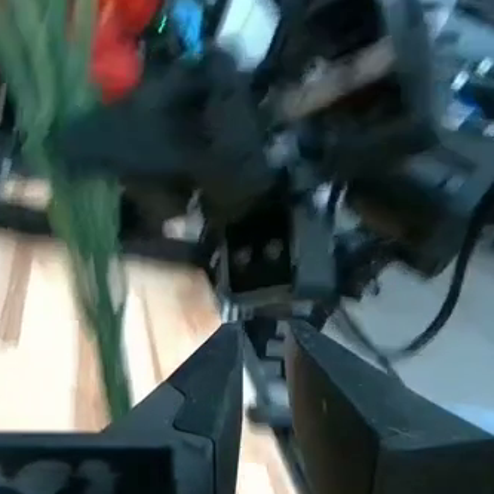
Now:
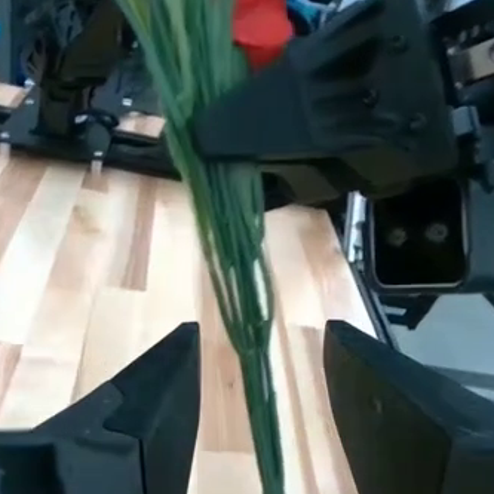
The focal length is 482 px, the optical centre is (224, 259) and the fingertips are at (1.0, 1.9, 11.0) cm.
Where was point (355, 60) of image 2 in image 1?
[193, 102]
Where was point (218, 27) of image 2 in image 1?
[76, 64]
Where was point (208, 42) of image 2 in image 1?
[63, 69]
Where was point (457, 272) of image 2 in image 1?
[289, 276]
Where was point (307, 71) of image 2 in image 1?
[152, 109]
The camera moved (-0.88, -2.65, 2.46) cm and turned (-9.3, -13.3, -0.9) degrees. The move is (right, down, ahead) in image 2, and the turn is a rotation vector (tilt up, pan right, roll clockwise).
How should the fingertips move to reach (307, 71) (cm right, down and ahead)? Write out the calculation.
Same point in image 1: (152, 109)
Lens distortion: small
Without the rotation = (152, 109) rotated by (9.3, 13.3, 0.9) degrees = (267, 19)
Parallax in y = 19 - 71 = -52 px
Pixels from centre = 19 - 259 = -240 px
Depth = (focal length * move down - pixels from centre * move ahead) / parallax = (482 * (-2.65) - (-240) * 2.46) / (-52) = (-1277.3 - (-590.4)) / (-52) = -686.9 / (-52) = 13.2 cm
Right of the camera = (x - centre x) * depth / focal length = (307 - 224) * 13.2 / 482 = 2.3 cm
Down from the camera = (y - centre y) * depth / focal length = (71 - 259) * 13.2 / 482 = -5.1 cm
Offset = (right, down, depth) - fingertips = (2.3, -5.1, 13.2) - (1.0, 1.9, 11.0) = (1.3, -7.0, 2.2) cm
Would the fingertips close on that exact spot? no
